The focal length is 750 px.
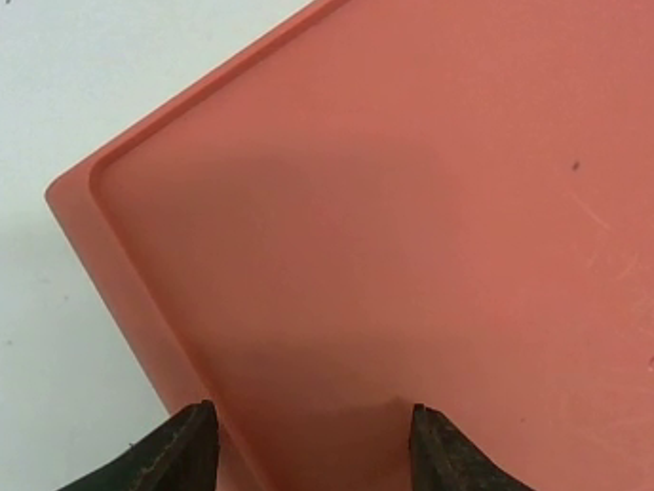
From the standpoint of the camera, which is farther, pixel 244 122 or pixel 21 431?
pixel 21 431

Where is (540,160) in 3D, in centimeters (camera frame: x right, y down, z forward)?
(4.3, -1.7, 15.2)

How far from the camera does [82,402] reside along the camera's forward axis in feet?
1.035

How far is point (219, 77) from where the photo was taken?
6.35 inches

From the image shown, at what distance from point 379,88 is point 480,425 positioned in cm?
7.3

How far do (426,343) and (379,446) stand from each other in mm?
24

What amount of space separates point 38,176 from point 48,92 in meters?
0.036

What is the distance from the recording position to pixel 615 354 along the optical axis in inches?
5.77

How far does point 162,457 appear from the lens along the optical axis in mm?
110

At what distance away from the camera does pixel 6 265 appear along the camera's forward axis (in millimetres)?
326

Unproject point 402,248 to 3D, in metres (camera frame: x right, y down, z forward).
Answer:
(0.016, 0.001, 0.155)

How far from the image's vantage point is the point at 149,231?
0.163m

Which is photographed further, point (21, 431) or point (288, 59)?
point (21, 431)

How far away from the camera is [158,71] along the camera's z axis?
12.60 inches

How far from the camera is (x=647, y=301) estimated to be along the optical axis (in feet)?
0.481

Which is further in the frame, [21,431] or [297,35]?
[21,431]

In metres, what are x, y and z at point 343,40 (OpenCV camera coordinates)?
(0.003, -0.042, 0.160)

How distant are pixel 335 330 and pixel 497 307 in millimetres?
34

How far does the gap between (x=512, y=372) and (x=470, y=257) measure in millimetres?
25

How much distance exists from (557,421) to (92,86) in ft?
0.825

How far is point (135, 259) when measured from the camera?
16.3 centimetres
